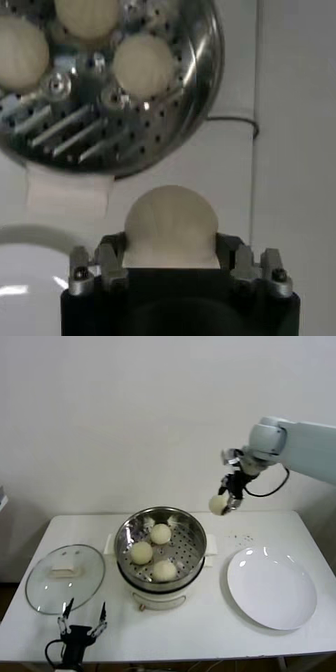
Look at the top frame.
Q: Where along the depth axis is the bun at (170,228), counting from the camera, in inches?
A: 9.0
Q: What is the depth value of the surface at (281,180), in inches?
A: 22.6
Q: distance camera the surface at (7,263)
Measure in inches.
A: 16.9
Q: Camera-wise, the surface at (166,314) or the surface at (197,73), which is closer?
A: surface at (166,314)
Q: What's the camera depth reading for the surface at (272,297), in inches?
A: 5.9
